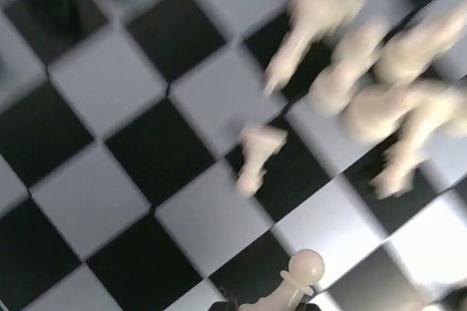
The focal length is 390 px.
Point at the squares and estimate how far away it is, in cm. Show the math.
Location: (99, 193)
Endpoints: (64, 166), (117, 234)
Size in pixels = √((117 − 64)² + (234 − 166)²) = 86 px
Actual size ≈ 3.2 cm
Depth = focal length × actual size ÷ size in pixels = 390 × 3.2 ÷ 86 = 14.5 cm
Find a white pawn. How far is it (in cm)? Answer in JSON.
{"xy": [282, 309], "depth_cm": 8.8}
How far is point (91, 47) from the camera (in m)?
0.145
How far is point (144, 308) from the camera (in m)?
0.144
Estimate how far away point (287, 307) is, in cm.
8.8
